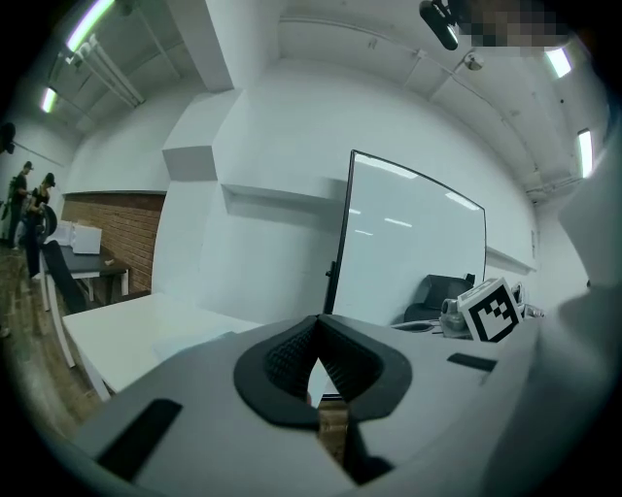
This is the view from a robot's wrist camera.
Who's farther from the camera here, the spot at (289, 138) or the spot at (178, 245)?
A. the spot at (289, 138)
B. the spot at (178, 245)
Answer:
A
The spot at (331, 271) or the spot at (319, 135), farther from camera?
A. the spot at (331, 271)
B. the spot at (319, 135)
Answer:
B
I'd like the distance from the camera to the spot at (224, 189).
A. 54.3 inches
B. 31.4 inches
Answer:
B
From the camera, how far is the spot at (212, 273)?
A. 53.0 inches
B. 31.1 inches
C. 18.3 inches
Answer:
B
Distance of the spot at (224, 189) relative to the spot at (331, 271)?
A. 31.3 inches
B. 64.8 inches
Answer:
A
